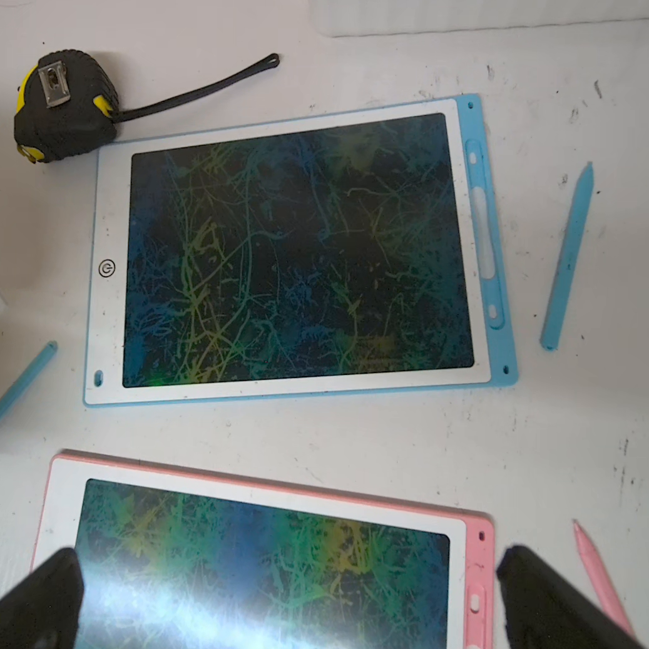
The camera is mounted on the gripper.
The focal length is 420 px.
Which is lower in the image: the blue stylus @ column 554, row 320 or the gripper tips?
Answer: the gripper tips
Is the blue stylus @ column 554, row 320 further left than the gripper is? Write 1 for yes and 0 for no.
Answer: 0
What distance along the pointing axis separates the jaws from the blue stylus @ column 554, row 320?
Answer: roughly 17.3 centimeters
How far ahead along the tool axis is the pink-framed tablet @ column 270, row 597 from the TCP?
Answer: roughly 9.6 centimeters
